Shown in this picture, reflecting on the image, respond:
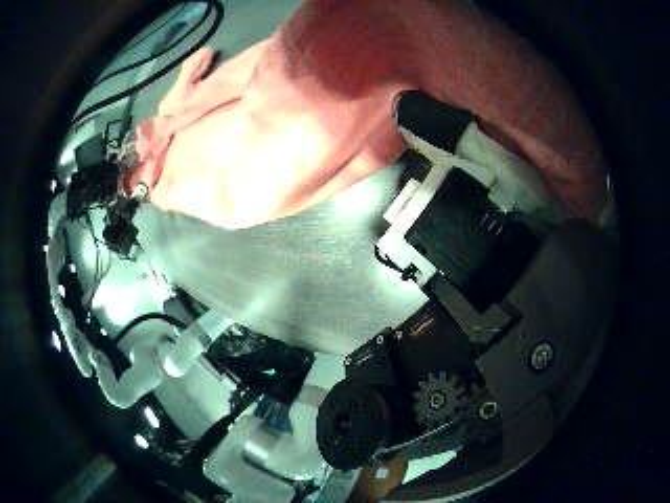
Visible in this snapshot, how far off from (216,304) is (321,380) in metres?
0.306

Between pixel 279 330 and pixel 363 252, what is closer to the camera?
pixel 363 252

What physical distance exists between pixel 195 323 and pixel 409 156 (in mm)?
695

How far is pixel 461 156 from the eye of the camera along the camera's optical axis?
0.275 ft

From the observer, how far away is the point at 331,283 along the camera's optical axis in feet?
0.580

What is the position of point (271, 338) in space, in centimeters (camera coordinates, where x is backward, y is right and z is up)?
(-47.4, -19.9, -31.2)

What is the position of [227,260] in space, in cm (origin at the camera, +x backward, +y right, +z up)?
(-23.4, -17.0, -2.3)

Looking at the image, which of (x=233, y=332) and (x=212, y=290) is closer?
(x=212, y=290)

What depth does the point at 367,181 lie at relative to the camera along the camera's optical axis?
0.401ft

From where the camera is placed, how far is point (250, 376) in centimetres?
39.2

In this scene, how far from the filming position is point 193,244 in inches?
10.37

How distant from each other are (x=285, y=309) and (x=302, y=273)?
0.271 ft

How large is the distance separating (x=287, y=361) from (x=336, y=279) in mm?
472

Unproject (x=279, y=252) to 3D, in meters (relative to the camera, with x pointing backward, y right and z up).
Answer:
(-0.185, -0.060, -0.006)

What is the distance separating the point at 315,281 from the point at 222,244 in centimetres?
16.3

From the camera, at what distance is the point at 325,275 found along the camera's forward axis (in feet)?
0.573

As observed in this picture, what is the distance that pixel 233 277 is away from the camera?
247 mm

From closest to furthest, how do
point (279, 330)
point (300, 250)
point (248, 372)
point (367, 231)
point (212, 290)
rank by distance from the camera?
1. point (367, 231)
2. point (300, 250)
3. point (279, 330)
4. point (212, 290)
5. point (248, 372)

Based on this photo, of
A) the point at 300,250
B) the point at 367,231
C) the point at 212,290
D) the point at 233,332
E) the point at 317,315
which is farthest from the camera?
the point at 233,332

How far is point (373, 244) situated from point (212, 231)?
24.6 centimetres

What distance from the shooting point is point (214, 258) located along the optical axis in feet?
0.814

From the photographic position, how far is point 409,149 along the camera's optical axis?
0.101 meters

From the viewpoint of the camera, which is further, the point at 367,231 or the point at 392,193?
the point at 367,231
